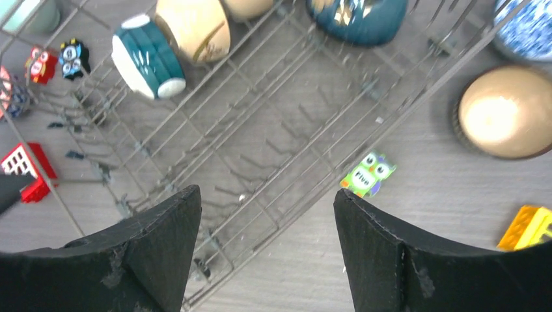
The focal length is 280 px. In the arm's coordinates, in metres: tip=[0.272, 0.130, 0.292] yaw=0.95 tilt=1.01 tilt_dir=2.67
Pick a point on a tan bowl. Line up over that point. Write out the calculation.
Tan bowl: pixel (194, 19)
Where the gripper would land: (314, 193)
Offset right in the picture ≈ -0.133 m
Offset up in the picture ≈ 0.217 m
Picture right, in the arm's axes = (cos(yaw), sin(yaw)) = (cos(0.95), sin(0.95)) = (0.582, 0.813)
Picture up, in the arm's axes = (-sin(yaw), cos(yaw)) = (-0.813, 0.582)
Move = offset right × picture right + offset up × picture up = -0.133 × (0.582, 0.813) + 0.217 × (-0.813, 0.582) = (-0.254, 0.018) m
New position = tip + move = (0.272, 0.130) + (-0.254, 0.018) = (0.018, 0.148) m
Distance to move = √((-0.254)² + 0.018²) = 0.255 m
Lined up already (within 0.02 m)? 0.255 ≥ 0.02, so no
